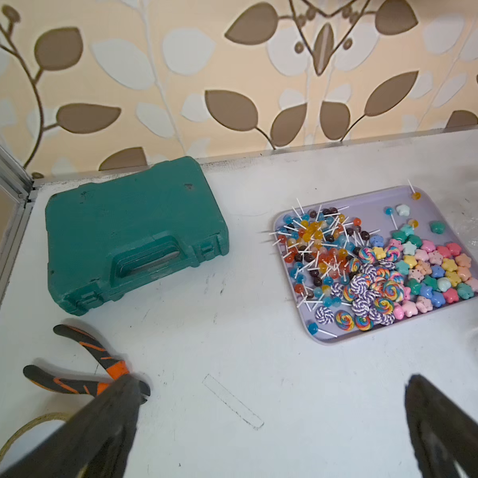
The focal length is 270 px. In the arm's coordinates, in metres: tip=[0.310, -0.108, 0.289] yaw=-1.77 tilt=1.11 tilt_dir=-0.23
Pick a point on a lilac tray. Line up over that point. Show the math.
Lilac tray: pixel (322, 339)
Where the gripper would land: (259, 431)
Gap right in the picture ≈ 0.087 m
Gap up in the picture ≈ 0.099 m
Picture right, in the arm's axes = (cos(yaw), sin(yaw)) = (cos(-1.77), sin(-1.77)) = (-0.198, -0.980)
Picture up, in the arm's axes = (-sin(yaw), cos(yaw)) = (0.980, -0.198)
Move = gap right × picture right + gap up × picture up = 0.087 × (-0.198, -0.980) + 0.099 × (0.980, -0.198) = (0.080, -0.105) m
Target = tip + move = (0.310, -0.108) + (0.080, -0.105) = (0.390, -0.213) m
Length of the move = √(0.080² + (-0.105)²) = 0.132 m
Lined up before moving (within 0.02 m)? 0.132 ≥ 0.02, so no
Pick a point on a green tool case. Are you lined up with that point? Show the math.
Green tool case: pixel (135, 236)
Where the gripper would land: (259, 431)
Gap right in the picture ≈ -0.187 m
Gap up in the picture ≈ 0.219 m
Picture right, in the arm's axes = (cos(yaw), sin(yaw)) = (cos(-1.77), sin(-1.77)) = (-0.198, -0.980)
Picture up, in the arm's axes = (-sin(yaw), cos(yaw)) = (0.980, -0.198)
Move = gap right × picture right + gap up × picture up = -0.187 × (-0.198, -0.980) + 0.219 × (0.980, -0.198) = (0.252, 0.140) m
Target = tip + move = (0.310, -0.108) + (0.252, 0.140) = (0.562, 0.032) m
Length of the move = √(0.252² + 0.140²) = 0.288 m
Lined up (within 0.02 m)? 0.288 ≥ 0.02, so no
